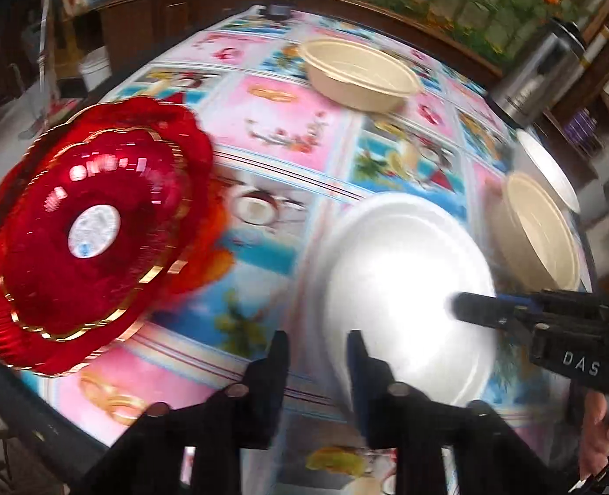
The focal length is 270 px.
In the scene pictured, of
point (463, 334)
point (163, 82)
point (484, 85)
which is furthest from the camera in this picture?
point (484, 85)

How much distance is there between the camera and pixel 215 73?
266mm

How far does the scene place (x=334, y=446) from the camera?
0.122 metres

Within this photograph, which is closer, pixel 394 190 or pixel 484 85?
pixel 394 190

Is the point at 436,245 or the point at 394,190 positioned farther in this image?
the point at 394,190

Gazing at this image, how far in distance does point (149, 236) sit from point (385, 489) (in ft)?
0.727

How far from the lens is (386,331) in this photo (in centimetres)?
14.4

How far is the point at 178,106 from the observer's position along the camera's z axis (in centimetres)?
16.2

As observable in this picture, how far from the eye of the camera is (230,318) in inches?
5.87

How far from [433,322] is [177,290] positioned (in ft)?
0.521

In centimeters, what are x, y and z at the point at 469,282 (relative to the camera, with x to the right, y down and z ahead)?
(10.3, 2.0, 14.5)

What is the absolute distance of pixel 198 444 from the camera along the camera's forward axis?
5.0 centimetres

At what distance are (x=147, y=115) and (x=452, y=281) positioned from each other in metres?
0.249

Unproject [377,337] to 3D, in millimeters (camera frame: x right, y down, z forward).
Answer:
(41, 50, 142)

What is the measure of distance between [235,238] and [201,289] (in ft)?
0.134

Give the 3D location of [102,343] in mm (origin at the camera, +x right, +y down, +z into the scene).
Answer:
(-100, 44, 97)

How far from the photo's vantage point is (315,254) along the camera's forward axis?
0.180 metres

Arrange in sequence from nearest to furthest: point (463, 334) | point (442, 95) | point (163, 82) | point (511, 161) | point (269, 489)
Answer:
point (269, 489)
point (463, 334)
point (163, 82)
point (511, 161)
point (442, 95)

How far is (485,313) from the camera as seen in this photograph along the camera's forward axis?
12.4 cm

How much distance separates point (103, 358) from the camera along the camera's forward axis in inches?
4.67

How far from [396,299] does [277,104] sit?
0.222 metres

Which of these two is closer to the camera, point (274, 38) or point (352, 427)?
point (352, 427)

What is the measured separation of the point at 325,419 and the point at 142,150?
219 mm
